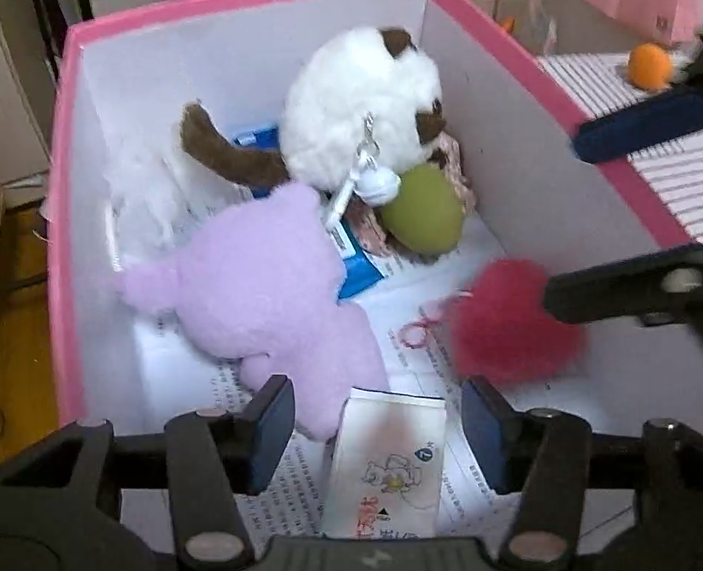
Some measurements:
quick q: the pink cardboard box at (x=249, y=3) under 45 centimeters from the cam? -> yes
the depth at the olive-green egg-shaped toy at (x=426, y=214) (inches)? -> 10.6 inches
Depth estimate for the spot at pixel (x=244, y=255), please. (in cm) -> 22.4 centimeters
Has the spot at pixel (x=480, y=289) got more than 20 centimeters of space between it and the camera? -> yes
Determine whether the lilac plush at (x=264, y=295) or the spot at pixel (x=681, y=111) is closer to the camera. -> the spot at pixel (x=681, y=111)
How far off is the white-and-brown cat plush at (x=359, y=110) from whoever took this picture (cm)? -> 23.5 centimeters
